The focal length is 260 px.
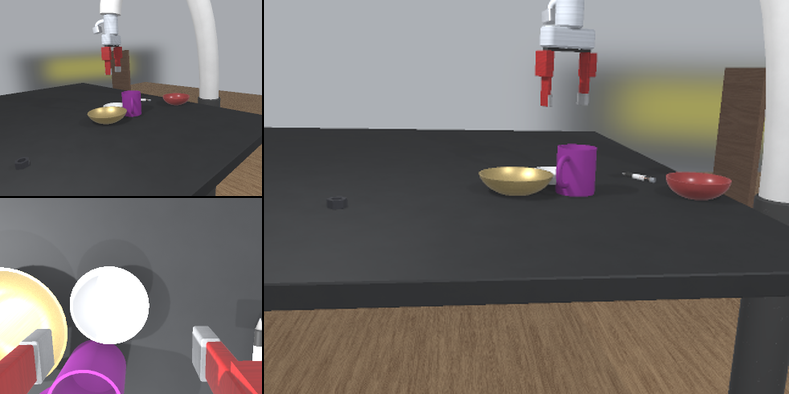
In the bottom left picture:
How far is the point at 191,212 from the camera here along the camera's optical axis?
0.285 meters

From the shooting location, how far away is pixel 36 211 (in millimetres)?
288

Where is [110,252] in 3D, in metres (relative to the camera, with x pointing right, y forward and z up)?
(-0.023, 0.294, 0.049)

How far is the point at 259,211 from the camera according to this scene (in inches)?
11.16

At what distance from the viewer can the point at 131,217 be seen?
0.287 m

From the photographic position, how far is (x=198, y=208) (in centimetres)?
28.4

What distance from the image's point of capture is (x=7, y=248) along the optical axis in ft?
0.970

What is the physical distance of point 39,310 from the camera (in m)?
0.302

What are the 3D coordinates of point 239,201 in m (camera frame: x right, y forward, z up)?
(0.117, 0.282, 0.102)

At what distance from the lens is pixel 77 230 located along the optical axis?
0.291 m

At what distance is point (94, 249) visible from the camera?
0.964ft
